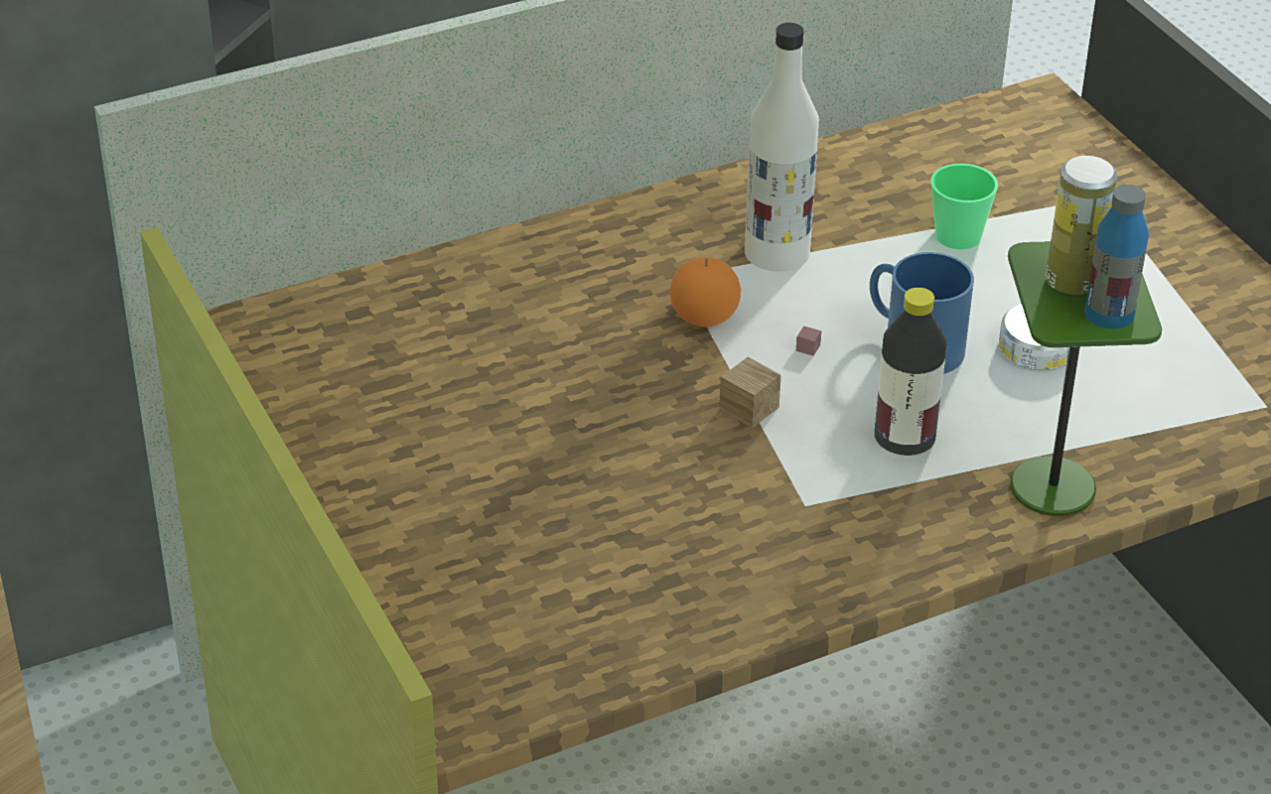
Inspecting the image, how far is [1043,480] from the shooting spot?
264.3cm

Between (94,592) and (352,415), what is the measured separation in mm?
791

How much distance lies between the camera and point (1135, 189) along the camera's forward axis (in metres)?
2.362

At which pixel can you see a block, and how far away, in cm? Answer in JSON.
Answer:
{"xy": [750, 392], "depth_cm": 268.8}

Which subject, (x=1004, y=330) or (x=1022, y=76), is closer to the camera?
(x=1004, y=330)

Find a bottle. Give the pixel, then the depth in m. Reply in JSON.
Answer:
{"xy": [781, 163], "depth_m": 2.828}

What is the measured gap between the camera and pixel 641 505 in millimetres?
2619

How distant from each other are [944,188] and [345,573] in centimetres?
96.3

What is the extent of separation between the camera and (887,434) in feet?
8.776

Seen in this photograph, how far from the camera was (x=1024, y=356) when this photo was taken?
2.782 meters

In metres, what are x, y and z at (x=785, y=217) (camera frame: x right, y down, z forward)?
(0.170, -0.203, 2.876)

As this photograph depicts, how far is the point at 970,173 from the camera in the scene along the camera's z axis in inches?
116.66

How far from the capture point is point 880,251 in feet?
9.701

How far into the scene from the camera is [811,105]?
2817 mm

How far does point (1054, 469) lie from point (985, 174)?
0.470m

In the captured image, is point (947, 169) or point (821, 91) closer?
point (947, 169)

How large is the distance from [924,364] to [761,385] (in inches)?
7.43

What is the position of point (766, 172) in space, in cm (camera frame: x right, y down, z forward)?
(14.6, -25.2, 284.2)

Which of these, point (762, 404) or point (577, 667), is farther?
point (762, 404)
